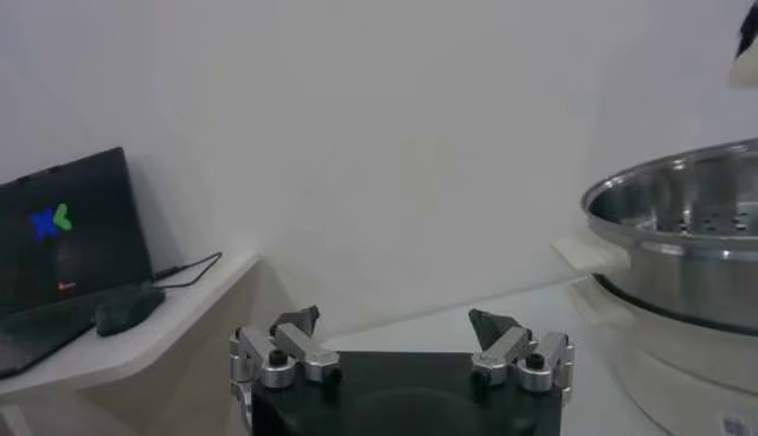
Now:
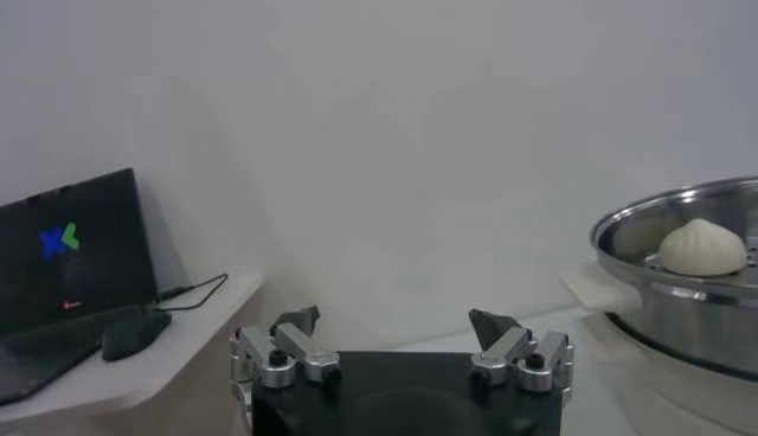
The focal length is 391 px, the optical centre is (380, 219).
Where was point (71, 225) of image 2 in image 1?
[62, 206]
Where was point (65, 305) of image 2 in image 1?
[60, 285]
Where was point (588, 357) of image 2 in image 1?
[580, 326]
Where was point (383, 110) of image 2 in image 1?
[374, 84]
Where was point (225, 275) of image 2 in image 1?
[219, 253]
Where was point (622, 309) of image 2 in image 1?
[611, 270]
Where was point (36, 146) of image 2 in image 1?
[23, 126]
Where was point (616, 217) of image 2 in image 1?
[608, 184]
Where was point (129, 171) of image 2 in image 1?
[119, 150]
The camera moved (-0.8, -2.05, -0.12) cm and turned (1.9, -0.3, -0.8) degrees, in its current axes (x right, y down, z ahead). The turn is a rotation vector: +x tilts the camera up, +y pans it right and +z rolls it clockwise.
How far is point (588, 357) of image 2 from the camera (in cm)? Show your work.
In image 1: (580, 326)
Lens distortion: small
Without the rotation = (580, 326) rotated by (-1.9, 0.3, 0.8) degrees = (583, 343)
Disparity in y = 343 - 357 = -14 px
Pixels from centre = 343 - 219 = 124 px
Depth = (focal length * move down - pixels from centre * move ahead) / disparity = (391 * (-2.05) - 124 * (-0.12)) / (-14) = (-801.55 - (-14.88)) / (-14) = -786.67 / (-14) = 56.2 cm
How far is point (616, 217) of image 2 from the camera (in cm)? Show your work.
In image 1: (608, 184)
Lens distortion: small
Without the rotation = (608, 184) rotated by (-1.9, 0.3, 0.8) degrees = (611, 200)
Disparity in y = 200 - 217 = -17 px
Pixels from centre = 200 - 219 = -19 px
Depth = (focal length * move down - pixels from centre * move ahead) / disparity = (391 * (-2.05) - (-19) * (-0.12)) / (-17) = (-801.55 - 2.28) / (-17) = -803.83 / (-17) = 47.3 cm
